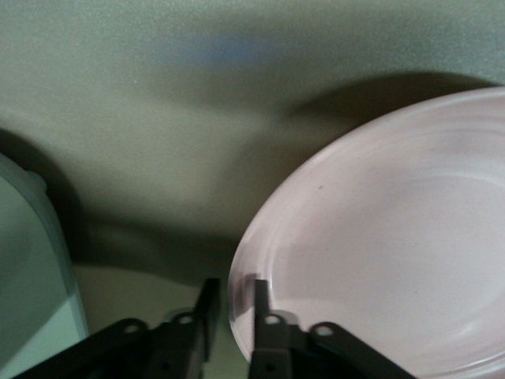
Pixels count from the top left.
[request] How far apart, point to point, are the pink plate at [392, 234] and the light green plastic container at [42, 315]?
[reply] 0.163 meters
